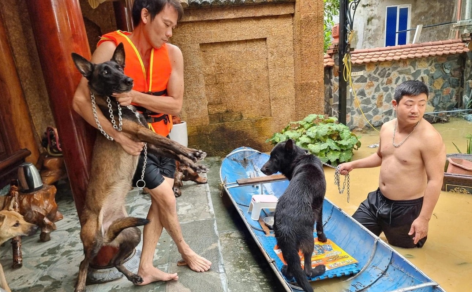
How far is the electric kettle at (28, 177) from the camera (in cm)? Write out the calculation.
Edges: (30, 162), (30, 192)
Physical span ≈ 35.2 cm
Span in the image = 192 − 162 = 30 px
Focal length ≈ 280 px
Depth = focal length × physical span / span in the image = 280 × 35.2 / 30 = 328.5 cm
